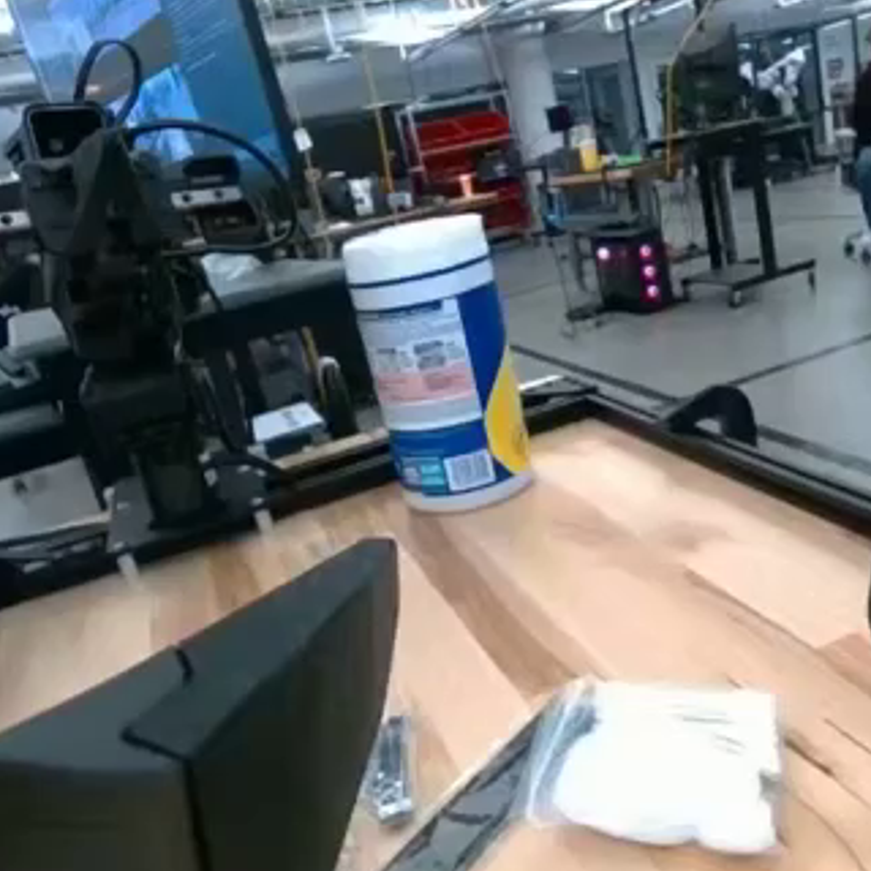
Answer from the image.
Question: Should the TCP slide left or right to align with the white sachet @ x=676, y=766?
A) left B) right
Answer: B

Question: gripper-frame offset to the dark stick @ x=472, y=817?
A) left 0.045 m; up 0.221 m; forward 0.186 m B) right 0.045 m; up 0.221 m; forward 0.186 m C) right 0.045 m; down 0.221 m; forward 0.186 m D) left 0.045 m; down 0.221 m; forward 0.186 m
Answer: D

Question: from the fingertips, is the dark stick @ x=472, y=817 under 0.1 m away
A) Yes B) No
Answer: B

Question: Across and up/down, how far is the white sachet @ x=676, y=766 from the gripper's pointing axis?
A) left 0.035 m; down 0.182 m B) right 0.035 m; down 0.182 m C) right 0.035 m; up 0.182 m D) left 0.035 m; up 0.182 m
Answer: B

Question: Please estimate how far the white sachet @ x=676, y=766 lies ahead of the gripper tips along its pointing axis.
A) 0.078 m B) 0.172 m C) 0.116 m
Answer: B

